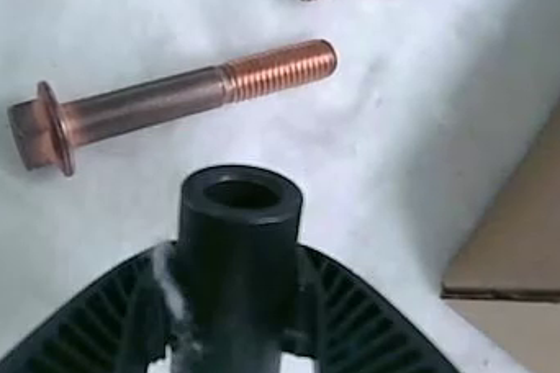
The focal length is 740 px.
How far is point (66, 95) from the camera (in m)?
0.167
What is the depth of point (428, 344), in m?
0.104
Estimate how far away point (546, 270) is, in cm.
14.4
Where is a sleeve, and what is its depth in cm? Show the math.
Position in the image: (239, 241)
Edges: (158, 284), (299, 290)
Size in the image = sqrt((299 - 158)^2 + (290 - 284)^2) = 141 px
True size ≈ 2.3 cm
Depth = focal length * true size / size in the image = 740 * 2.3 / 141 = 12.1 cm
